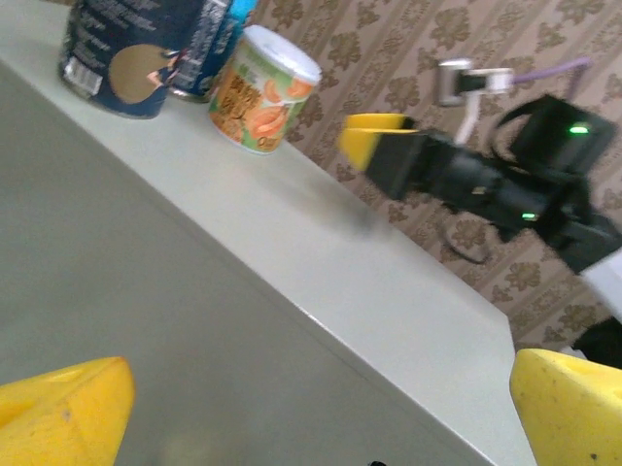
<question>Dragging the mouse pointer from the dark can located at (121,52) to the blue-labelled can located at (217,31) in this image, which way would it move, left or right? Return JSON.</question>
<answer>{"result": "right"}</answer>
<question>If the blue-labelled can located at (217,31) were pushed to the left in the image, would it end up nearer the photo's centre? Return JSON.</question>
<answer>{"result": "no"}</answer>
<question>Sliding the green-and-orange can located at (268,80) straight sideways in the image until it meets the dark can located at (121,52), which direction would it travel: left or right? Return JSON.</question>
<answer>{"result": "left"}</answer>
